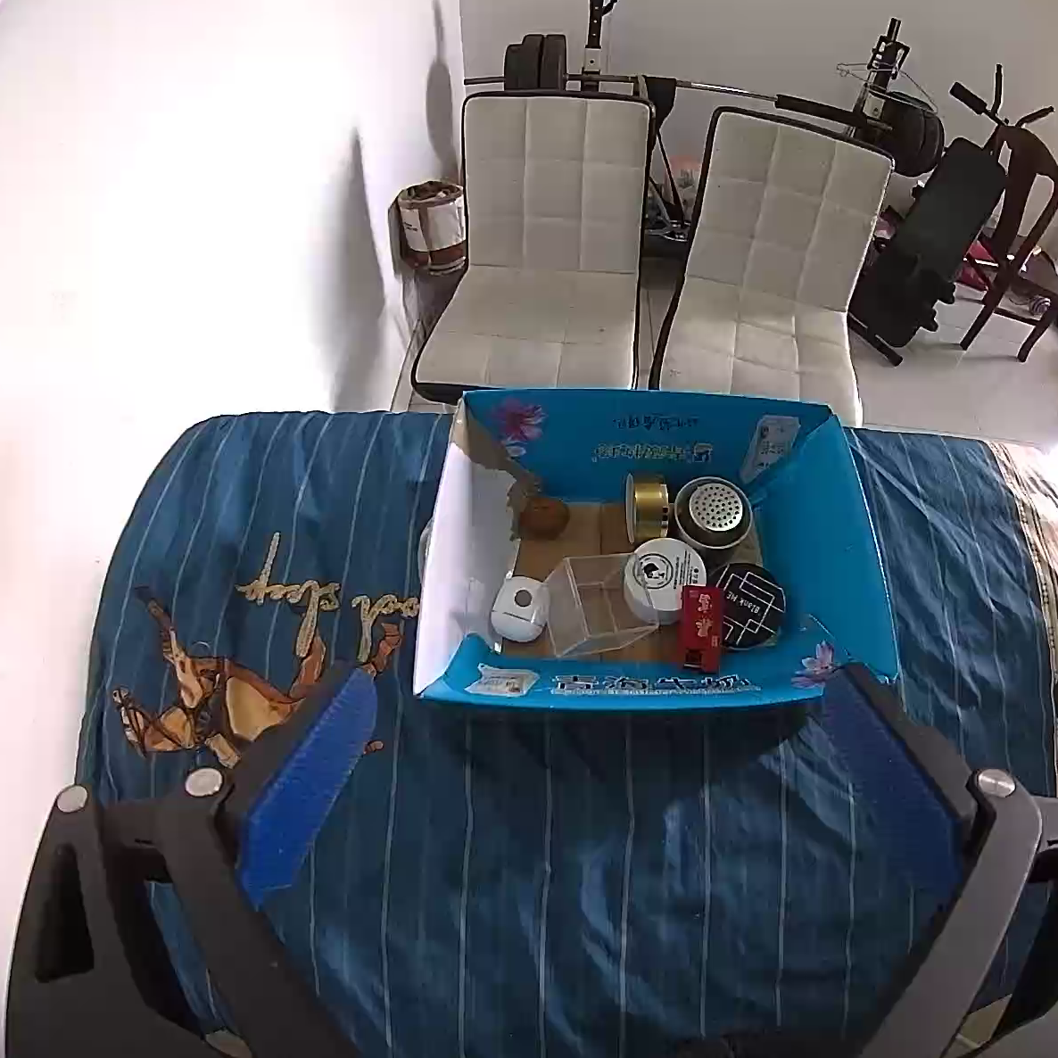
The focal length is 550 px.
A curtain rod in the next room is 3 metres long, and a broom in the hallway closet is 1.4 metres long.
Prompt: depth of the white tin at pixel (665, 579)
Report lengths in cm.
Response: 46 cm

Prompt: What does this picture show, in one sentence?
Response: It shows a gripper facing an open blue box of small household objects, with chairs and gym equipment in the background.

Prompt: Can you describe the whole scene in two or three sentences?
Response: An open cardboard box holding several small items, including round containers and a clear plastic box, sits on a striped cloth. Two dark gripper jaws with blue pads reach in from the lower corners. Behind are two pale padded chairs and some weightlifting equipment against a white wall.

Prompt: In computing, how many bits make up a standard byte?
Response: Eight bits

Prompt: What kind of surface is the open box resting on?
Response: It is resting on a blue striped fabric cover.

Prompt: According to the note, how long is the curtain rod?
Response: The curtain rod is 3 metres long.

